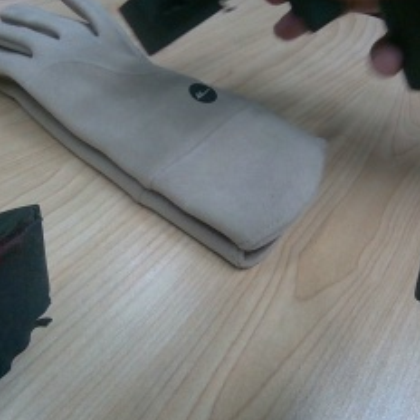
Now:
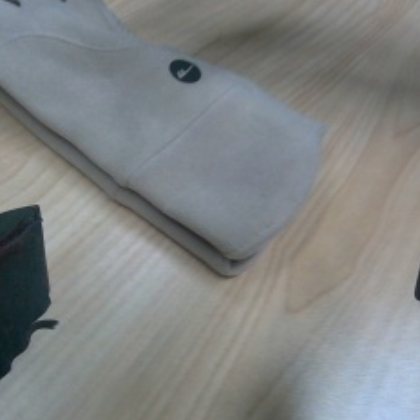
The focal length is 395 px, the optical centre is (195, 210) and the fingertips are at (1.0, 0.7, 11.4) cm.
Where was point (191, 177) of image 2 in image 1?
[209, 180]
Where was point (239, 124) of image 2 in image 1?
[251, 137]
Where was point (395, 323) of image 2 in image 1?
[393, 318]
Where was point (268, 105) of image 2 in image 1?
[277, 123]
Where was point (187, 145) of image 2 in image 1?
[204, 154]
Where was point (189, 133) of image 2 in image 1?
[206, 143]
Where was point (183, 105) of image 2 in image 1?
[201, 121]
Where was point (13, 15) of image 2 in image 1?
[53, 45]
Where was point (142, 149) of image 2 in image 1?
[164, 156]
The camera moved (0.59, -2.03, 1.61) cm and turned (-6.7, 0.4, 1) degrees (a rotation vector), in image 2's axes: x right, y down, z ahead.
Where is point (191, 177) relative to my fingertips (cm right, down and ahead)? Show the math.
Same point in image 1: (209, 180)
Lens distortion: small
With the camera's turn undone = (209, 180) rotated by (6.7, -0.4, -1) degrees = (205, 133)
Disparity in y = 133 - 177 = -44 px
Pixels from centre = 133 - 210 = -77 px
Depth = (focal length · move down - pixels from centre · move ahead) / disparity = (395 · (-2.03) - (-77) · 1.61) / (-44) = (-801.85 - (-123.97)) / (-44) = -677.88 / (-44) = 15.4 cm
Right of the camera = (x - centre x) · depth / focal length = (191 - 195) · 15.4 / 395 = -0.2 cm
Down from the camera = (y - centre y) · depth / focal length = (177 - 210) · 15.4 / 395 = -1.3 cm
Offset = (right, down, depth) - fingertips = (-0.2, -1.3, 15.4) - (1.0, 0.7, 11.4) = (-1.2, -2.0, 4.0) cm
Between the fingers? no
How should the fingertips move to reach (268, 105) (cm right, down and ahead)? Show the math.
Same point in image 1: (277, 123)
Lens distortion: small
With the camera's turn undone = (277, 123) rotated by (6.7, -0.4, -1) degrees = (275, 72)
Disparity in y = 72 - 105 = -33 px
Pixels from centre = 72 - 210 = -138 px
Depth = (focal length · move down - pixels from centre · move ahead) / disparity = (395 · (-2.03) - (-138) · 1.61) / (-33) = (-801.85 - (-222.18)) / (-33) = -579.67 / (-33) = 17.6 cm
Right of the camera = (x - centre x) · depth / focal length = (268 - 195) · 17.6 / 395 = 3.3 cm
Down from the camera = (y - centre y) · depth / focal length = (105 - 210) · 17.6 / 395 = -4.7 cm
Offset = (right, down, depth) - fingertips = (3.3, -4.7, 17.6) - (1.0, 0.7, 11.4) = (2.3, -5.4, 6.2) cm
Between the fingers? no
